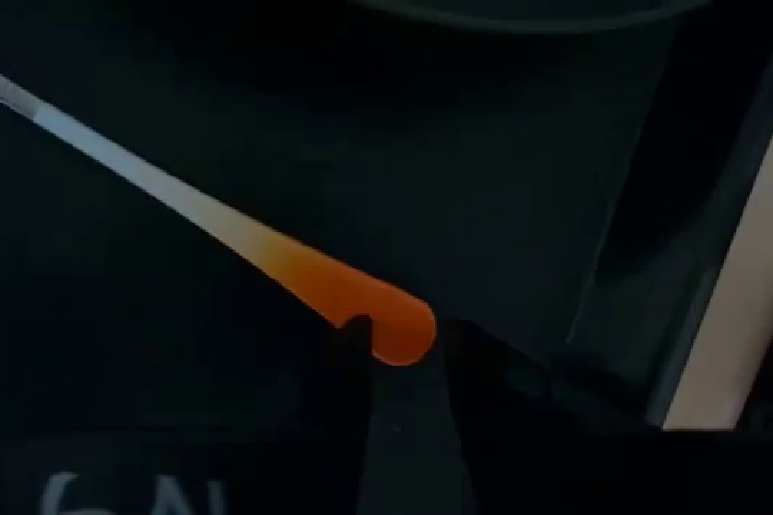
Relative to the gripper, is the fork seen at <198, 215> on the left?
Yes.
